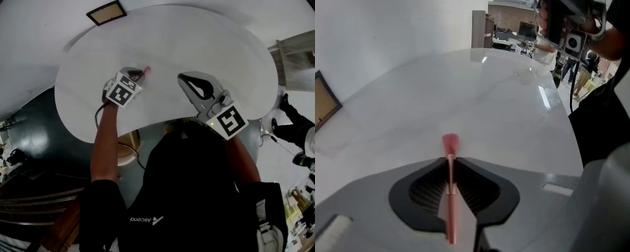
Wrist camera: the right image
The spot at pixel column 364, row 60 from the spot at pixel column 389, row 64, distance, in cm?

~9.8cm

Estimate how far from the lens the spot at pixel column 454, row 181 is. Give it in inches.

Roughly 4.2in.

